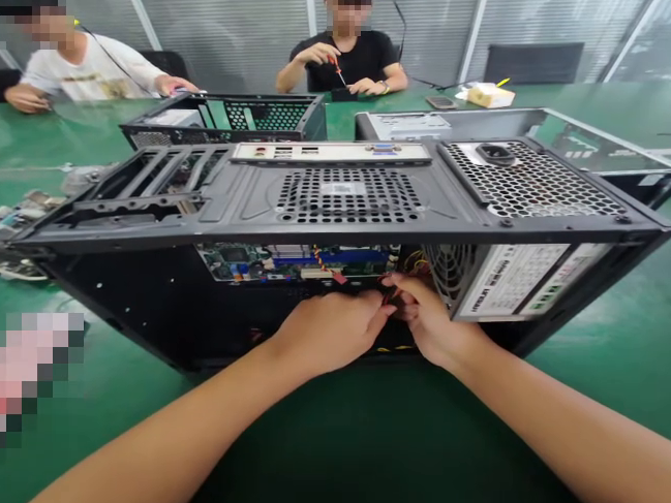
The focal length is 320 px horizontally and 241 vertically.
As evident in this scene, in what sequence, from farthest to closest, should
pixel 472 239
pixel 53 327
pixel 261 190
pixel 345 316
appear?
1. pixel 53 327
2. pixel 345 316
3. pixel 261 190
4. pixel 472 239

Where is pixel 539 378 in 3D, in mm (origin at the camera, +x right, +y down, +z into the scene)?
(166, 135, 277)

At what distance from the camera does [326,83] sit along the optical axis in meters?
1.380

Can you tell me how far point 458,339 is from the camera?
0.299 m

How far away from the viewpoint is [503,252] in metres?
0.193

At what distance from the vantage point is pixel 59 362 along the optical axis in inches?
15.36

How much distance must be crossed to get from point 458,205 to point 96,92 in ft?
6.547

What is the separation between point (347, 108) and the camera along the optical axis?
114.5 cm

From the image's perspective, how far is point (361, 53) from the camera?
4.057 ft

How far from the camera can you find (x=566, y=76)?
1567 mm

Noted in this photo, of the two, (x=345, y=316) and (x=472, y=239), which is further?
(x=345, y=316)

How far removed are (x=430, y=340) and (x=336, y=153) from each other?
243mm

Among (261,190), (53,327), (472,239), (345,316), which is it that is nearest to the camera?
(472,239)

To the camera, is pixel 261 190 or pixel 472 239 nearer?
pixel 472 239

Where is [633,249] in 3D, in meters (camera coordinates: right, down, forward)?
(0.169, -0.002, 0.183)

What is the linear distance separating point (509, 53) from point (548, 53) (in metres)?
0.233

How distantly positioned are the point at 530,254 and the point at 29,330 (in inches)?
19.42

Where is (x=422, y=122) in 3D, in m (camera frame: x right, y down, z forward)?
(0.173, -0.338, 0.610)

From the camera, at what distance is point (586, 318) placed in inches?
16.53

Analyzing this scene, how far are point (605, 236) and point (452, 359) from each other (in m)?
0.194

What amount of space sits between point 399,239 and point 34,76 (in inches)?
84.65

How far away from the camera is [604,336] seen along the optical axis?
39.8cm
